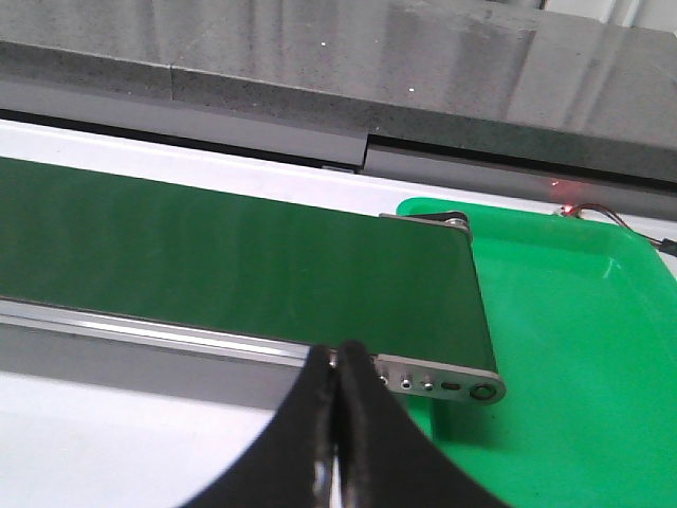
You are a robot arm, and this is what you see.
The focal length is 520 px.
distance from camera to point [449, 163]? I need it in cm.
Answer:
61.5 cm
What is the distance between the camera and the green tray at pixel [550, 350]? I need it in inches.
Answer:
17.1 in
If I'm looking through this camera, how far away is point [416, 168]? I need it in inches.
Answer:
24.5 in
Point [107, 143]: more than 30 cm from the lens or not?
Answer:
yep
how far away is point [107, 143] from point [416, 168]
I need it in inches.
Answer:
14.2 in
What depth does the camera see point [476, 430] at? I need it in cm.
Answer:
36.3 cm
